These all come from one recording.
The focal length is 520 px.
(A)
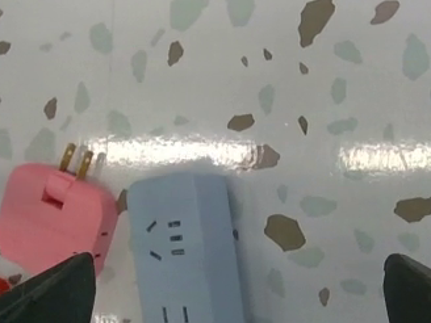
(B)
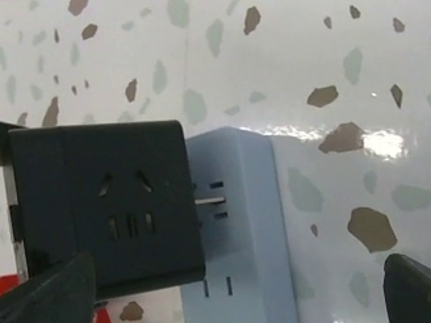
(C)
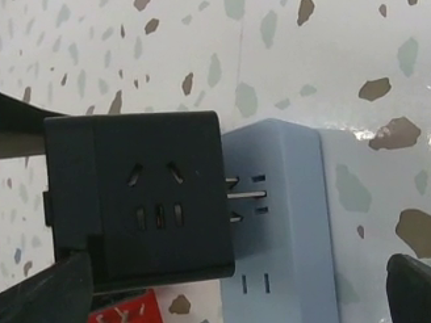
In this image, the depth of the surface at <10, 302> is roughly 4 inches.
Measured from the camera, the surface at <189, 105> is 11 inches away.
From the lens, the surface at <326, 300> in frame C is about 8 inches away.
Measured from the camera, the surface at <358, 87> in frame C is 8 inches away.
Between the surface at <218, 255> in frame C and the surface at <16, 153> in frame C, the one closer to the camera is the surface at <218, 255> in frame C.
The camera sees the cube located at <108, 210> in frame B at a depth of 7 inches.
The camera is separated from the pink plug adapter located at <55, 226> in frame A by 11 inches.
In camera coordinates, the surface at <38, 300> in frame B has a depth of 4 inches.
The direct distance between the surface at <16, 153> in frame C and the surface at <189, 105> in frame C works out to 4 inches.
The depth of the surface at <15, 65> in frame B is 14 inches.
